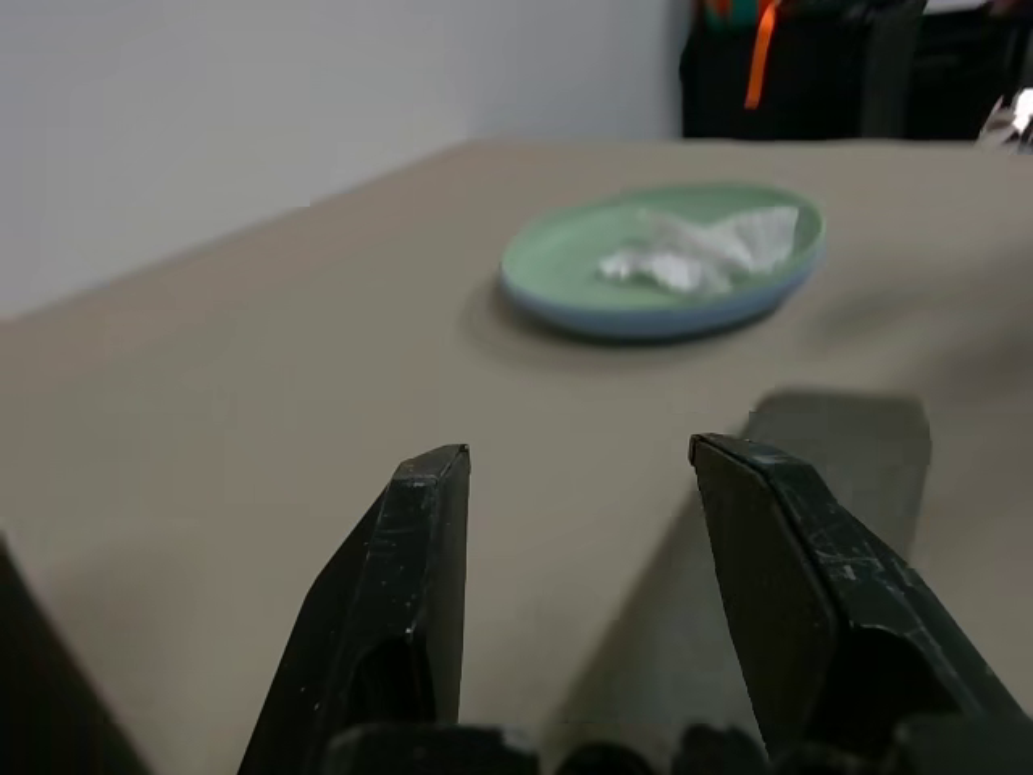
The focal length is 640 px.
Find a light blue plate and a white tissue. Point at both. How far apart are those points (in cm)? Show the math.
Light blue plate: at (551, 265), depth ≈ 39.7 cm
White tissue: at (686, 257), depth ≈ 37.6 cm
Difference across the image ≈ 7.9 cm
Depth difference = 39.7 - 37.6 = 2.1 cm
Distance = √(difference across the image² + depth difference²) = √(7.9² + 2.1²) = 8.2 cm
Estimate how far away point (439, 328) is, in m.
0.355
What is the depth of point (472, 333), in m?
0.345
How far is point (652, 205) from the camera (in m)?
0.438
